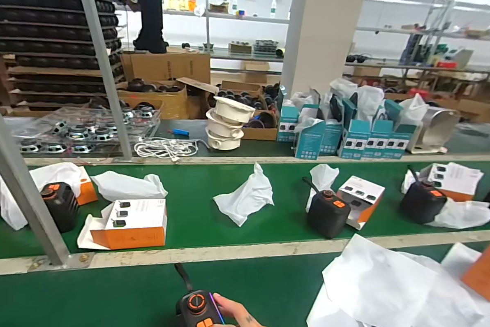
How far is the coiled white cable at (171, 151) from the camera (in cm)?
91.3
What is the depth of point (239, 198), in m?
0.61
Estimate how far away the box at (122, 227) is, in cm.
53.8
